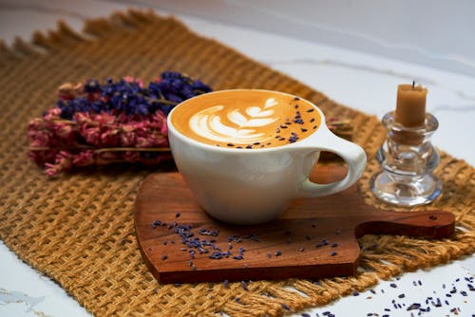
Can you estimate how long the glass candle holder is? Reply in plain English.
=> The true length of the glass candle holder, not its pixel size, is 6.8 centimeters.
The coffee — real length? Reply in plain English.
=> The longest measurement of the coffee is around 10.3 centimeters.
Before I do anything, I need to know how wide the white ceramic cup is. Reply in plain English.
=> The span of the white ceramic cup from edge to edge is 12.0 centimeters.
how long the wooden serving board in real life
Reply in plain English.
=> The span of the wooden serving board along its longest direction is 21.3 centimeters.
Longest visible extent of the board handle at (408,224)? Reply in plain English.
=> At full length, the board handle at (408,224) measures close to 6.7 centimeters.
